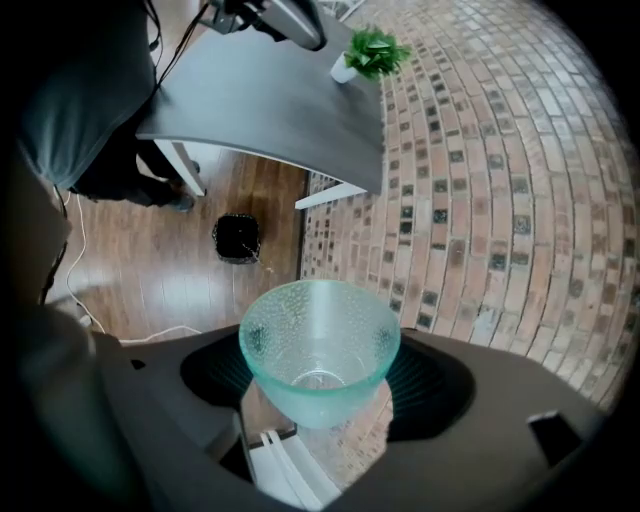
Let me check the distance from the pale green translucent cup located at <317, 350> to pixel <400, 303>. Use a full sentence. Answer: Measured in 3D, the distance from the pale green translucent cup located at <317, 350> to pixel <400, 303> is 50.6 cm.
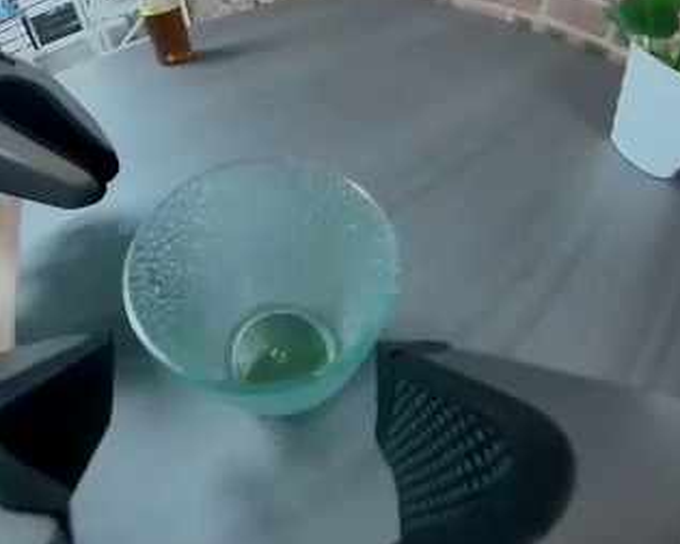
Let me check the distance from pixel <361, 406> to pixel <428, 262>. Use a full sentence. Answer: Measured in 3D, the distance from pixel <361, 406> to pixel <428, 262> is 9.2 cm.
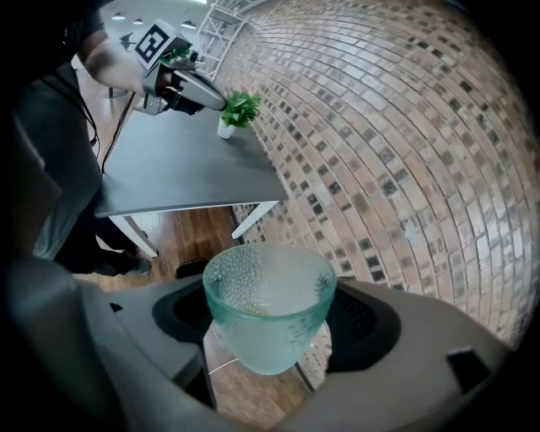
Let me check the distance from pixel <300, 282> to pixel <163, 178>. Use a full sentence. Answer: Measured in 3D, the distance from pixel <300, 282> to pixel <163, 178> is 50.3 cm.
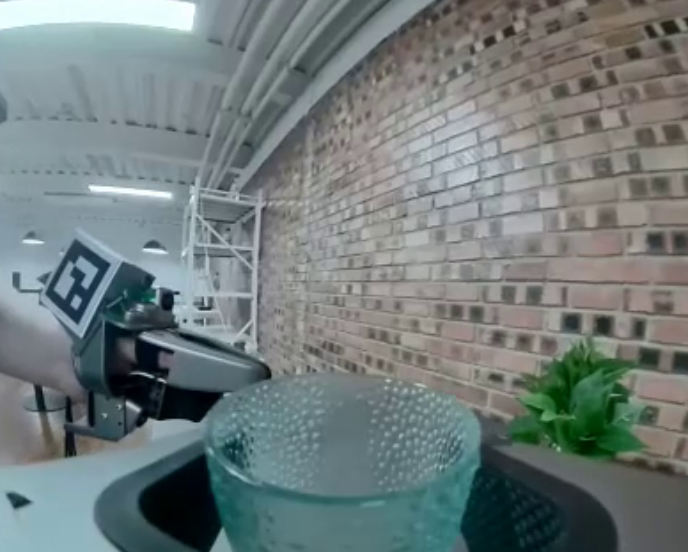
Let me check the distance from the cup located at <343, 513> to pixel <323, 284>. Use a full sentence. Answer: Measured in 3D, the distance from the cup located at <343, 513> to pixel <323, 284> is 139.2 cm.
